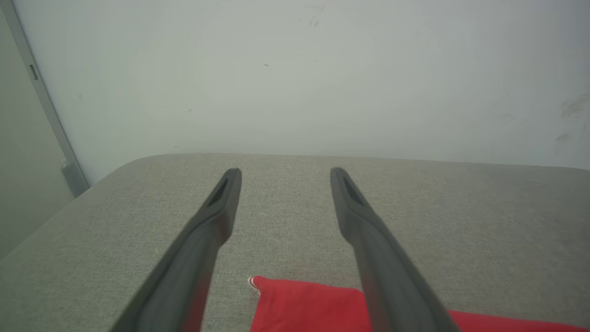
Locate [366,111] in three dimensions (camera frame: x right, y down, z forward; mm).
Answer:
(189, -123, 590)

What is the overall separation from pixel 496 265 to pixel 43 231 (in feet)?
1.824

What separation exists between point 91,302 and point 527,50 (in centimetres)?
90.6

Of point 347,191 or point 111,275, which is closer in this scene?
point 347,191

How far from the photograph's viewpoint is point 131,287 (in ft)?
0.696

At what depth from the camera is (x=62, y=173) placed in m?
0.651

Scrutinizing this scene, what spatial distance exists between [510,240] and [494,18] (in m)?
0.509

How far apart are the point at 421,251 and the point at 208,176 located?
0.330m

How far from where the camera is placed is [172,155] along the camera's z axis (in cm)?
48.4

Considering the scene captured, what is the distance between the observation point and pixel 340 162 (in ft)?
1.465

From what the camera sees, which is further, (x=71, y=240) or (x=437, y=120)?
(x=437, y=120)

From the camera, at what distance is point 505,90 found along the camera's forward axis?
0.560 m

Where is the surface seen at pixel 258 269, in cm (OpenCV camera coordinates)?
(-3.7, 11.4, 23.2)

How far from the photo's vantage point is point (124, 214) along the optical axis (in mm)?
303

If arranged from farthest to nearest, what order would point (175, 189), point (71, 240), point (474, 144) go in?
point (474, 144) → point (175, 189) → point (71, 240)

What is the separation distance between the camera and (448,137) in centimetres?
62.2

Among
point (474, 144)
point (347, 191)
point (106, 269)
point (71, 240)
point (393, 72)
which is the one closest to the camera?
point (347, 191)

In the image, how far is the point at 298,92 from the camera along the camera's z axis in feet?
1.876

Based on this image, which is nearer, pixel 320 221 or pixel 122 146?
pixel 320 221

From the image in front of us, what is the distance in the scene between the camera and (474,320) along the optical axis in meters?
0.184

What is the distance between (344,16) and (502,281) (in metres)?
0.527

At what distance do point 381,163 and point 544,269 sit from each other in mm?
264

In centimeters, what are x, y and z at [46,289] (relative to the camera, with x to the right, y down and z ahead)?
(-24.6, 13.1, 20.7)
